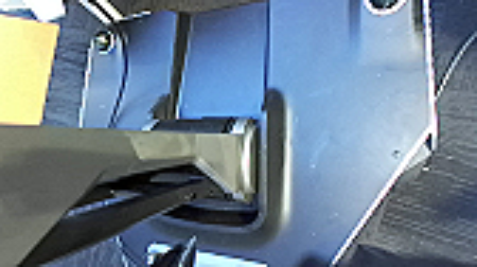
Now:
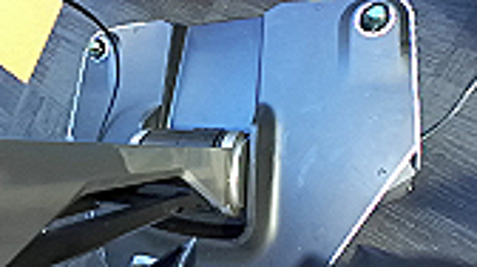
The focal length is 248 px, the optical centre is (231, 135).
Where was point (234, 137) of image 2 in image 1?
[245, 123]
